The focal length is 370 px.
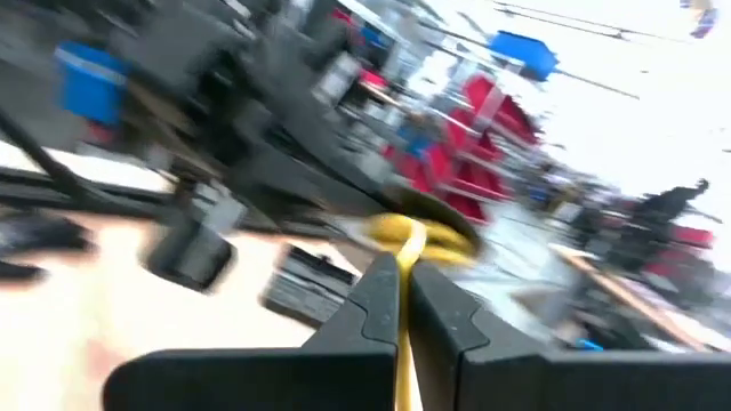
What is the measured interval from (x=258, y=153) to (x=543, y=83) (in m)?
3.39

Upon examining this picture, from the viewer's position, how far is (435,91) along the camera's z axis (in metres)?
3.45

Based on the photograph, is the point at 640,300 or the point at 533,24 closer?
the point at 640,300

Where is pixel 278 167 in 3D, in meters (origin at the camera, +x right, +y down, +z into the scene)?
(-0.048, -0.022, 0.199)

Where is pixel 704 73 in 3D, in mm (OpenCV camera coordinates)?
(2956, -1175, 3218)

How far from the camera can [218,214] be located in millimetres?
214

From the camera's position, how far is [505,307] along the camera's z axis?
3.06m

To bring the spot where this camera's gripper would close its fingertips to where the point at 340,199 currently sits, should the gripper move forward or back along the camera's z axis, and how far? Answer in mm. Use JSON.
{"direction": "forward", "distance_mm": 90}

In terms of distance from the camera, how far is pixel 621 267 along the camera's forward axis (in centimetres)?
254.9

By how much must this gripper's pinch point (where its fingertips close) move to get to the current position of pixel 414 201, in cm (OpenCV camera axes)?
(1.4, -2.2, 8.7)

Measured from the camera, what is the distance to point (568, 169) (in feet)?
12.59

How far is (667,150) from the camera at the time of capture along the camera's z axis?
335.1 cm

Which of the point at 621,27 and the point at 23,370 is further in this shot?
the point at 621,27

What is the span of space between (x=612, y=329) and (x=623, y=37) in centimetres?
289.9

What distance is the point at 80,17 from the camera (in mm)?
2505

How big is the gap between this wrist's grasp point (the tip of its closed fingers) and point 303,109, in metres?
0.13

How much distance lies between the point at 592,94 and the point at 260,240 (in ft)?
13.36

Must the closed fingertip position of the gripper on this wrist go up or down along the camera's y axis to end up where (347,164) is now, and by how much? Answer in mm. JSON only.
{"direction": "up", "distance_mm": 42}

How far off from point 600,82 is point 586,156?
0.73 meters

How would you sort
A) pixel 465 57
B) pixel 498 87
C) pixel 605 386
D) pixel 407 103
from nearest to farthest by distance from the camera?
1. pixel 605 386
2. pixel 498 87
3. pixel 465 57
4. pixel 407 103

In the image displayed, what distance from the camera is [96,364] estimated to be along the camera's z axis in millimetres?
366

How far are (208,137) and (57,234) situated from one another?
403 mm

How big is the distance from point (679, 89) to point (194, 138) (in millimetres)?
4394

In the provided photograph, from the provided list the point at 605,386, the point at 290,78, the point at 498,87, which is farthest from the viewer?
the point at 498,87

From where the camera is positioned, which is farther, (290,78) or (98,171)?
(98,171)

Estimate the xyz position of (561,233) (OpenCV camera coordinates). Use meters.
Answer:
(2.063, 0.277, 3.911)

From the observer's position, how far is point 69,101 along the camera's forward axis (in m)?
1.61
